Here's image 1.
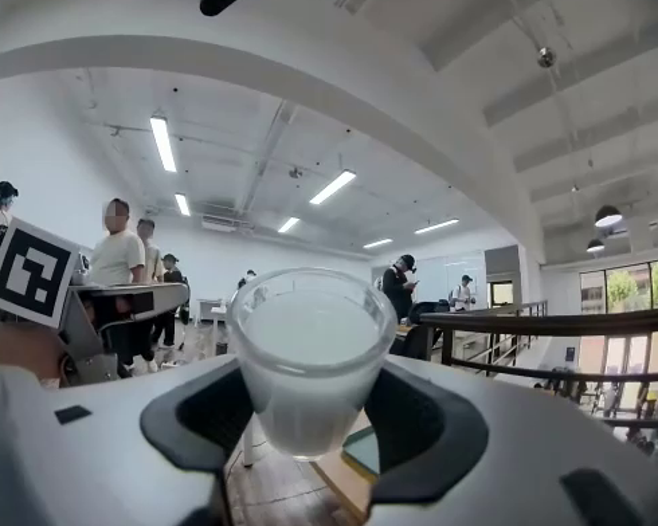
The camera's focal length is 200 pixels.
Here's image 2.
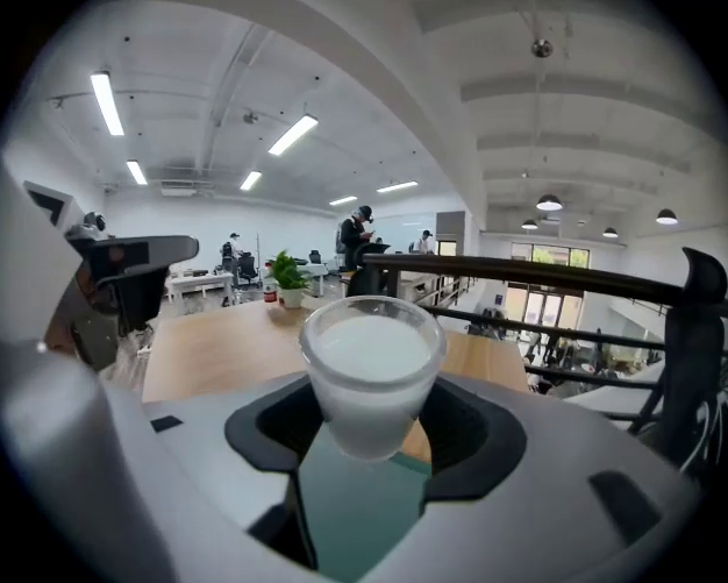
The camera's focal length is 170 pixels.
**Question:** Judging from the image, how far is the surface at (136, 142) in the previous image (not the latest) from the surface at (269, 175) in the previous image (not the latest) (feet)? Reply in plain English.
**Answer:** In the real scene, the surface at (136, 142) in the previous image (not the latest) and the surface at (269, 175) in the previous image (not the latest) are separated by 9.0 feet, point to point.

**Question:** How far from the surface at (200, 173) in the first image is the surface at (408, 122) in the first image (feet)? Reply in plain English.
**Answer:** Measured point to point, the surface at (408, 122) in the first image and the surface at (200, 173) in the first image are 14.0 feet apart.

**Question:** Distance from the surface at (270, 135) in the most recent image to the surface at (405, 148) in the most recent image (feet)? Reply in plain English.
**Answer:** The Euclidean distance from the surface at (405, 148) in the most recent image to the surface at (270, 135) in the most recent image measures 10.5 feet.

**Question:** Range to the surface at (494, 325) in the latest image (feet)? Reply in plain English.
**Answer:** The z-distance from the camera to the surface at (494, 325) in the latest image is 2.1 feet.

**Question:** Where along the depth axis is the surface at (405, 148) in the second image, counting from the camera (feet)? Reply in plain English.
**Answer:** Measured from the camera, the surface at (405, 148) in the second image is 11.8 feet away.

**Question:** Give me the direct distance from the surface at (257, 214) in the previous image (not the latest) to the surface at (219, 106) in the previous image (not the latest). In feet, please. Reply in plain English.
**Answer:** The estimated distance from the surface at (219, 106) in the previous image (not the latest) to the surface at (257, 214) in the previous image (not the latest) is 12.2 feet.

